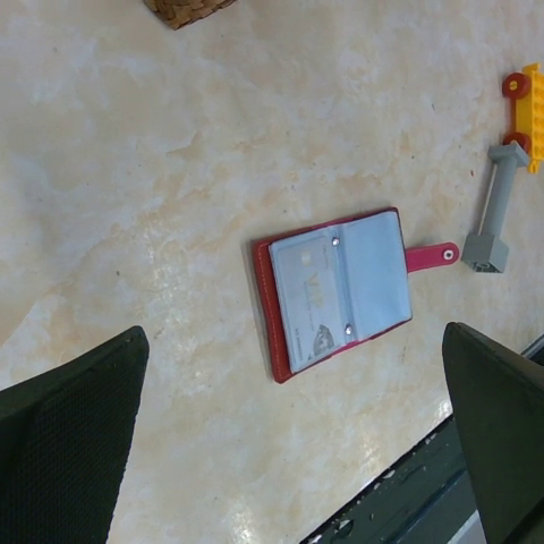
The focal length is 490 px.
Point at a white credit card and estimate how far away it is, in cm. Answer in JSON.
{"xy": [305, 261], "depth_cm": 36.0}
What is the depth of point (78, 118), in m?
0.267
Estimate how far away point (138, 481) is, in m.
0.296
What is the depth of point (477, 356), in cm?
11.9
